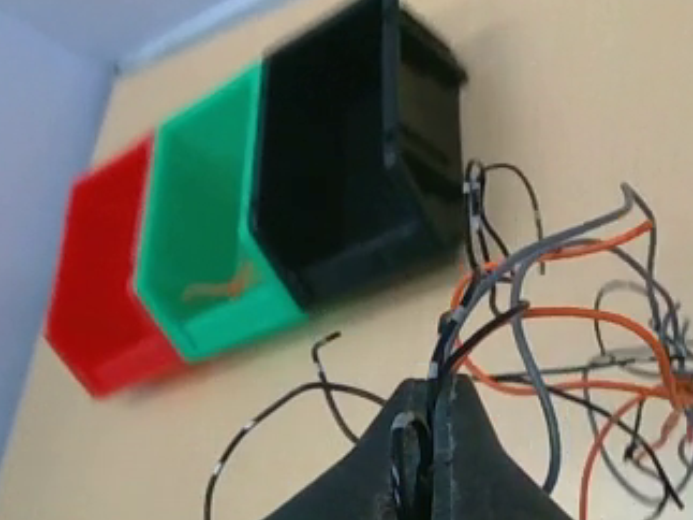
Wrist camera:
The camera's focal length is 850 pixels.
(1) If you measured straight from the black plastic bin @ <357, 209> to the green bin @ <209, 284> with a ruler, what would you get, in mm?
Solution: 129 millimetres.
